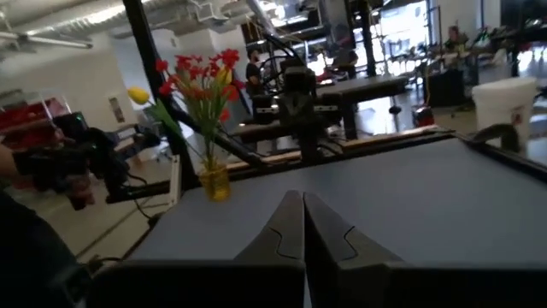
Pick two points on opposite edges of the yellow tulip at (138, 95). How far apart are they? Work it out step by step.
True span ~ 4.5 cm
Edge pixels: (130, 87), (146, 102)
Span in the image = sqrt((146 - 130)**2 + (102 - 87)**2) = 22 px
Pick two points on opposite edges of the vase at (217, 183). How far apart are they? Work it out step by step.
True span ~ 6.2 cm
Edge pixels: (204, 187), (228, 180)
Span in the image = sqrt((228 - 204)**2 + (187 - 180)**2) = 25 px
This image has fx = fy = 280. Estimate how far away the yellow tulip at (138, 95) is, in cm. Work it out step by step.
Depth = focal length * true span / span in the image = 280 * 4.5 / 22 = 57.3 cm
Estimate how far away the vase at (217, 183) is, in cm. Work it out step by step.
Depth = focal length * true span / span in the image = 280 * 6.2 / 25 = 69.4 cm
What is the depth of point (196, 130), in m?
0.75
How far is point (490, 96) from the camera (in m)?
2.44
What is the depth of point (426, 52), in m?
4.30
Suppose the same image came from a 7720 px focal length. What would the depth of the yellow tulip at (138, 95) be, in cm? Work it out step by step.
Depth = focal length * true span / span in the image = 7720 * 4.5 / 22 = 1579.1 cm
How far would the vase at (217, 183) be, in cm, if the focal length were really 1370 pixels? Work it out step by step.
Depth = focal length * true span / span in the image = 1370 * 6.2 / 25 = 339.8 cm
